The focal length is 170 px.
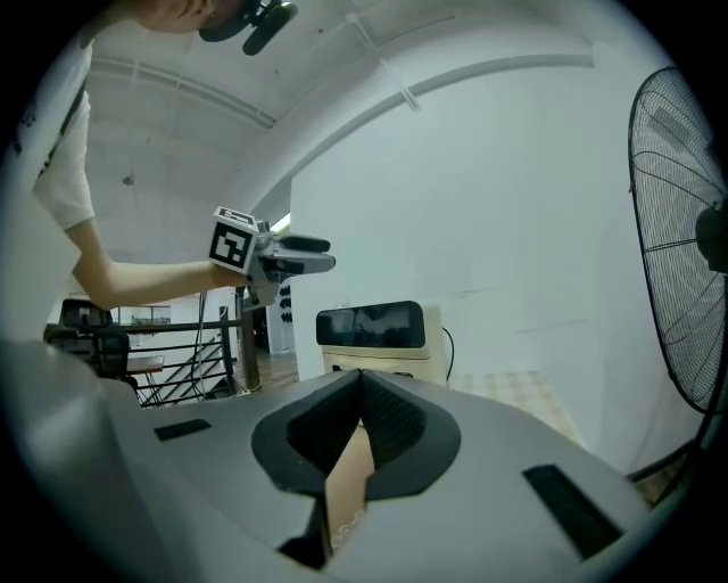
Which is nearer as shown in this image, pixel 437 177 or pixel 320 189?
pixel 437 177

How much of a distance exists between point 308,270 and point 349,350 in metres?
0.18

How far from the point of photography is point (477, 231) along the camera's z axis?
1.679 feet

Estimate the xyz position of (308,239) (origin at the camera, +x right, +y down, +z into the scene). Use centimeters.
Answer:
(-10.2, -9.0, 30.3)

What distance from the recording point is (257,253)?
225mm

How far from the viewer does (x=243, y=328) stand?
5.510ft

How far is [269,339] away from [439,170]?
4542mm

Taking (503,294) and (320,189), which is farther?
(320,189)

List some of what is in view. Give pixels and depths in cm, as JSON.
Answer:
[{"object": "oven", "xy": [375, 336], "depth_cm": 30.3}]

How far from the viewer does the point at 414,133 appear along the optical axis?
24.70 inches

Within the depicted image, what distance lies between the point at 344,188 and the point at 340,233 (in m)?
0.26

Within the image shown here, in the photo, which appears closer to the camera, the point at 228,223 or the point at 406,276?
the point at 228,223

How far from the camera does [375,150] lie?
74.3 centimetres

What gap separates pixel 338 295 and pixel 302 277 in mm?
323

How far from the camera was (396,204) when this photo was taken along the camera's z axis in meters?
0.68

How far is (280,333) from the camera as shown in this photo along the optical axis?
410.2 centimetres

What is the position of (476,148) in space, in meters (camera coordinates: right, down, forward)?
(0.438, -0.546, 0.490)

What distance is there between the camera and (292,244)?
11.18 inches
